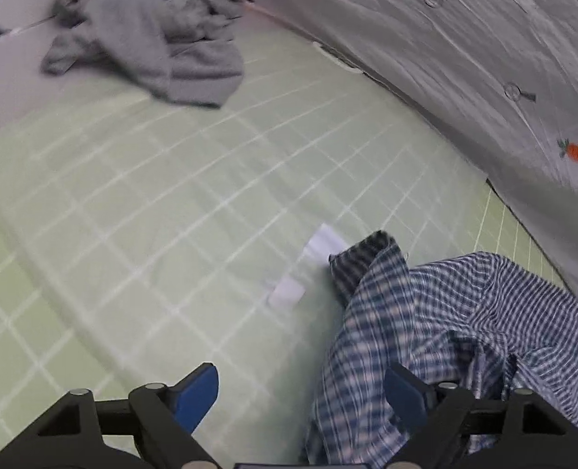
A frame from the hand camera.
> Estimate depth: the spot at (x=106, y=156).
I'd say 26.7 centimetres.
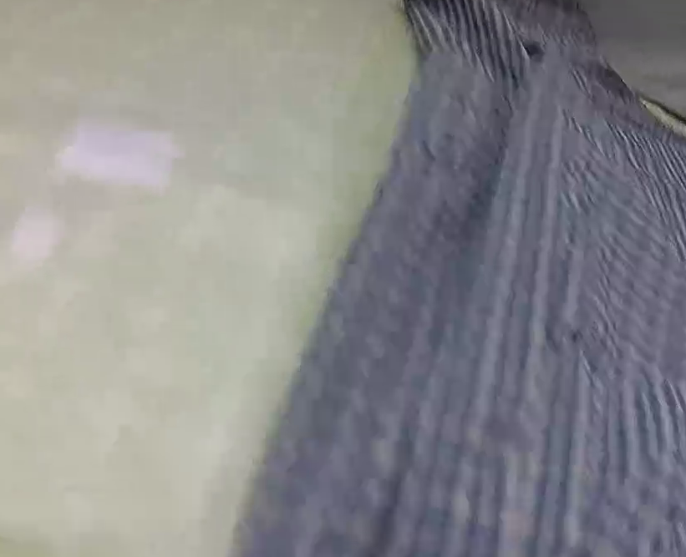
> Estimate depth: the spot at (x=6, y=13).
I'd say 34.6 centimetres.
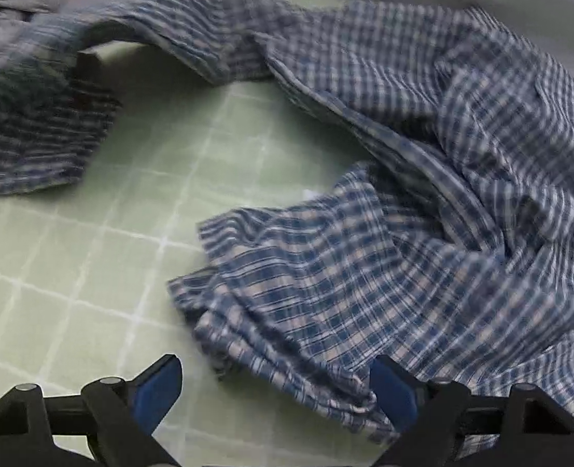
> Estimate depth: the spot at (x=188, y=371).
I'd say 18.8 centimetres.
